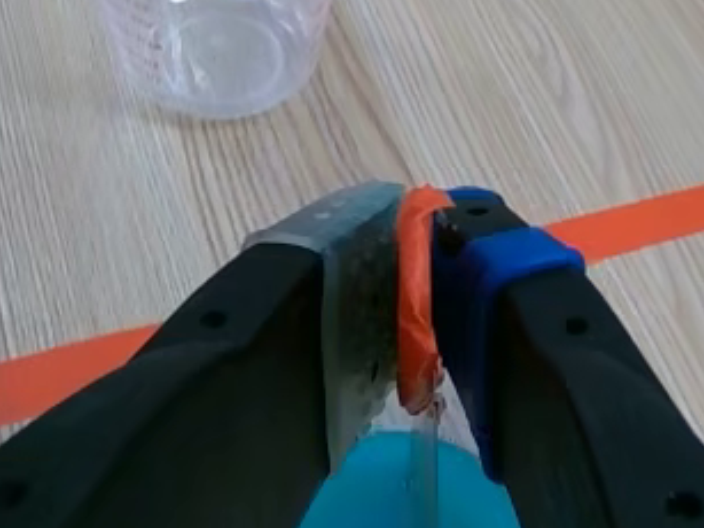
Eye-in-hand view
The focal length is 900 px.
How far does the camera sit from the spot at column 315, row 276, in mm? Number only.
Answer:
104
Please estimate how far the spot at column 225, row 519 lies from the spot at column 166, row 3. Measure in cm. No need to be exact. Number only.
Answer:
22
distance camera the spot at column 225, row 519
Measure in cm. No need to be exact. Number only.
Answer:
9
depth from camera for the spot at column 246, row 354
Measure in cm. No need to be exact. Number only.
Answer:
9
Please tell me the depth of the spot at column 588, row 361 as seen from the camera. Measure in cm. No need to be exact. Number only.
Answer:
8
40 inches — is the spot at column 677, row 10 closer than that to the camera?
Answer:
Yes.
